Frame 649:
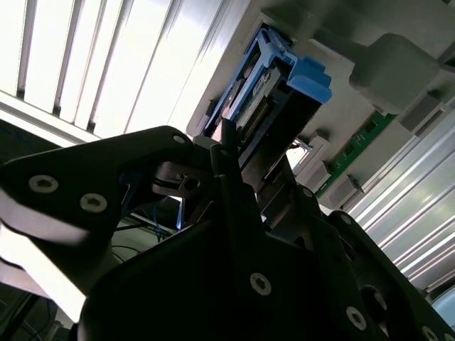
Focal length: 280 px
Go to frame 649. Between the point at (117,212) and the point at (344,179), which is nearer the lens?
The point at (117,212).

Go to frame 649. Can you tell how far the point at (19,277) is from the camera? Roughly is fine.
3 inches.

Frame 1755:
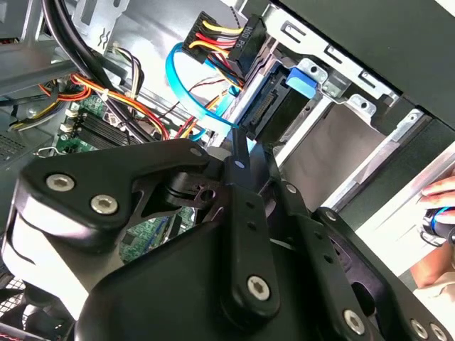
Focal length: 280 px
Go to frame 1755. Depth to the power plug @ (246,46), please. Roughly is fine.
5 inches.

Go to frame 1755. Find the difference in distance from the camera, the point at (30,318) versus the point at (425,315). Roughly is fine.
9 inches.

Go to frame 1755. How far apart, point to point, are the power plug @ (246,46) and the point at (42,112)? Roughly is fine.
11 inches.

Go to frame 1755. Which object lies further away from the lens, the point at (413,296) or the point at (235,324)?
The point at (413,296).

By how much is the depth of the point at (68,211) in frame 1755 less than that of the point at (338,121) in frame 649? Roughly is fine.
9 inches.

